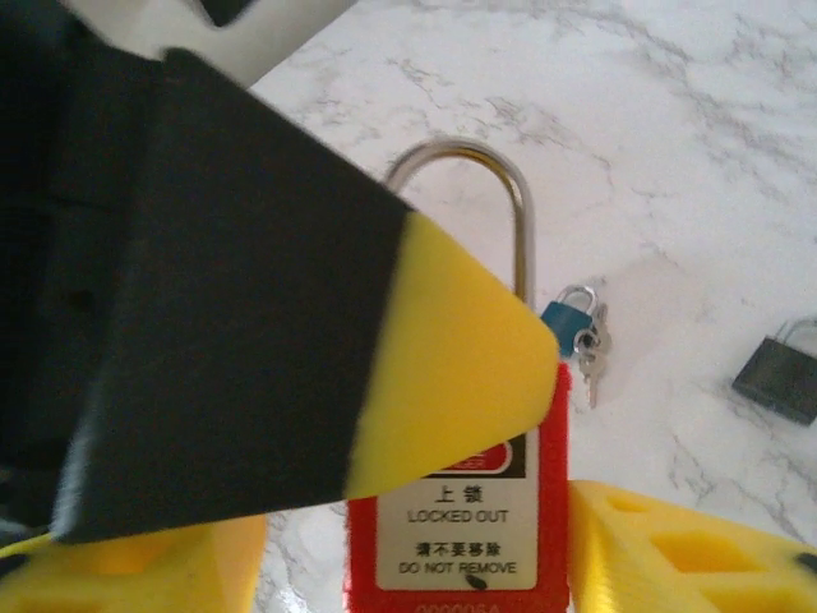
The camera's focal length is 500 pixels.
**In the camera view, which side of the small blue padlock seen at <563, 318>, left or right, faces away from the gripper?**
right

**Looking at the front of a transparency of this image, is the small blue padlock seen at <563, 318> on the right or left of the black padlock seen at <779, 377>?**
left

